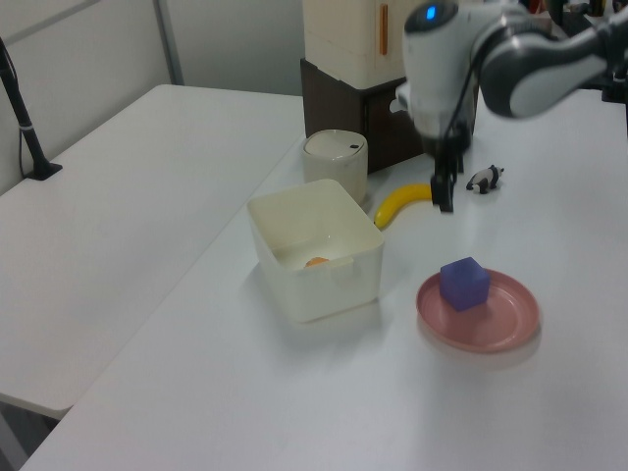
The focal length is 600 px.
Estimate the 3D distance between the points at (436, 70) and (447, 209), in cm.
26.6
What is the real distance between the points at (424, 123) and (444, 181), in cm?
9.7
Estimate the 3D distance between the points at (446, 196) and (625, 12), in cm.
33.9
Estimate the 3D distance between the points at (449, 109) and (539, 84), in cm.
14.3
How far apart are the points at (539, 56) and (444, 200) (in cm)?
29.0
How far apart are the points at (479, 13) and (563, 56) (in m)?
0.122
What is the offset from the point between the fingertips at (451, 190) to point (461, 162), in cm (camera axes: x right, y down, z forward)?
1.7, -4.8, 0.0
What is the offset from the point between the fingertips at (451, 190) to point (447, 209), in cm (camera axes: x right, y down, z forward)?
-1.7, 3.3, -4.5
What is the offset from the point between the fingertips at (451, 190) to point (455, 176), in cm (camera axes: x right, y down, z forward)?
-1.2, -1.7, -7.8
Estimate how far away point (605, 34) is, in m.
0.688
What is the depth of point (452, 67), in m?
0.772
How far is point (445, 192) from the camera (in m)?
0.914
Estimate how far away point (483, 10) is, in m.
0.751
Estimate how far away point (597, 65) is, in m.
0.710
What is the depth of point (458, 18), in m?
0.735
